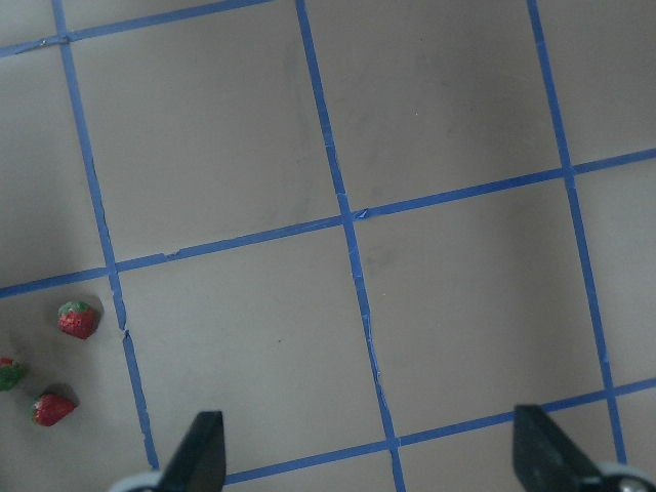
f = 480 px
Operator: If I'm looking through this camera, how far away is the spot at (424, 278) in cm?
Robot: 49.1 centimeters
Operator: distance camera the spot at (529, 141)
In cm, please.
Robot: 49.1 centimeters
Operator: how far between the spot at (301, 117) and the spot at (529, 141)
In cm, please.
Robot: 23.5 centimeters
Operator: Tell me how far into the scene the spot at (175, 154) sits, measured from the camera. In cm, please.
Robot: 47.9 centimeters
Operator: Checking: how far is the spot at (15, 299) from my camera right now in cm?
Robot: 47.6 centimeters
Operator: How far apart, point to point, are the spot at (15, 299) and the spot at (175, 154) in cm?
Robot: 21.7 centimeters
Operator: Tell me how far it is between the spot at (359, 126) and the spot at (104, 29). In cm, please.
Robot: 27.2 centimeters
